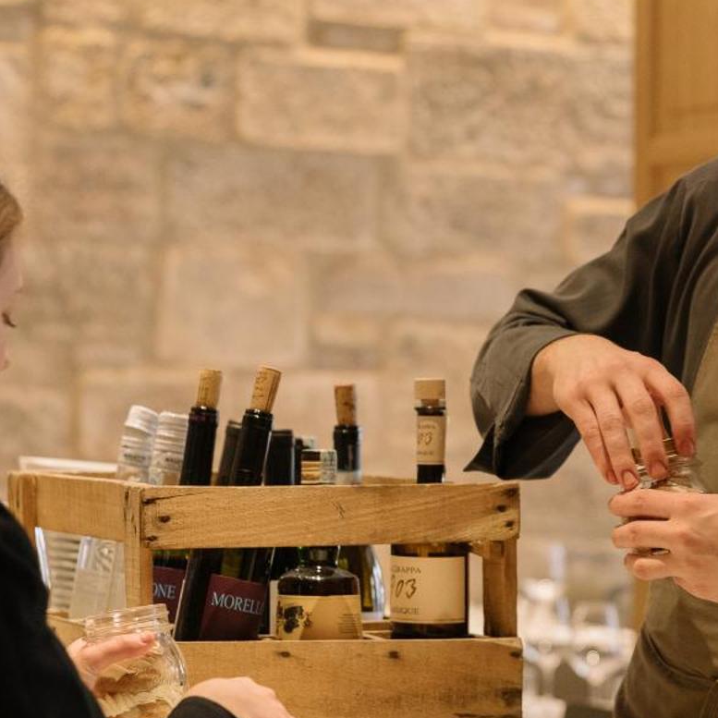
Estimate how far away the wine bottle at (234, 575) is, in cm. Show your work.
Edge pixels: (257, 373), (243, 641)
Actual size: about 30.0 cm
Apparent size = sqrt((257 - 243)^2 + (641 - 373)^2) = 268 px
Focal length: about 2050 px
Depth = focal length * actual size / apparent size = 2050 * 30.0 / 268 = 229.5 cm
